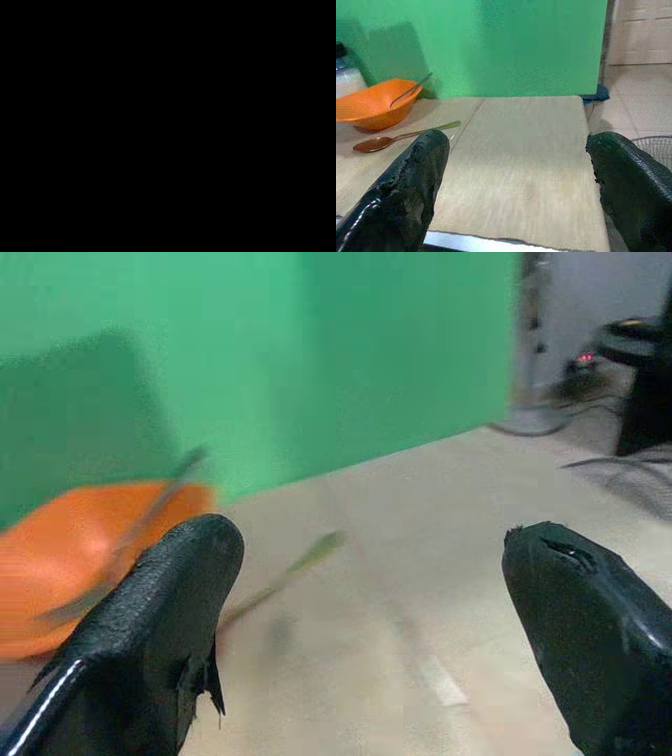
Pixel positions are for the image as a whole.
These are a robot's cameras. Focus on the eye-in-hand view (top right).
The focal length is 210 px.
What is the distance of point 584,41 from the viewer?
0.399m

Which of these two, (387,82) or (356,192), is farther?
(387,82)

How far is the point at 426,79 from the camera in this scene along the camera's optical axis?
0.518 metres

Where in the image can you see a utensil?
[411, 90]

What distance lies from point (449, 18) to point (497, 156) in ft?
0.973

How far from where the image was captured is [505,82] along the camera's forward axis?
0.483 metres

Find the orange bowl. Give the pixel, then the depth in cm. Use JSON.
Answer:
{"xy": [373, 108], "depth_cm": 51.1}

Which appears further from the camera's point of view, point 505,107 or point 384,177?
point 505,107

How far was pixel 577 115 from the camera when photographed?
0.403 m

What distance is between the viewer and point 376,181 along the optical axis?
0.230 ft

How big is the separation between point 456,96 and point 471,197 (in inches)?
12.40

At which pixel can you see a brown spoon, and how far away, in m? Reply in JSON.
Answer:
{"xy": [399, 138], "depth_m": 0.413}

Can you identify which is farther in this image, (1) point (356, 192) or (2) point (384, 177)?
(1) point (356, 192)

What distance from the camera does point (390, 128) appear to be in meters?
0.448

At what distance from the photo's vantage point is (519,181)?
286mm

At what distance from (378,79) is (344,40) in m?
0.111

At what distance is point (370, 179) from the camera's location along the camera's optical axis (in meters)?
0.325

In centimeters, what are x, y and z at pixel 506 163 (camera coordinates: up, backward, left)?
(-5.8, -32.0, -0.4)

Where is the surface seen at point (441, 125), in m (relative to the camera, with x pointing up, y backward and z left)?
(-0.003, -0.435, 0.127)

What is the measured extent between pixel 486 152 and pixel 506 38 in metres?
0.234
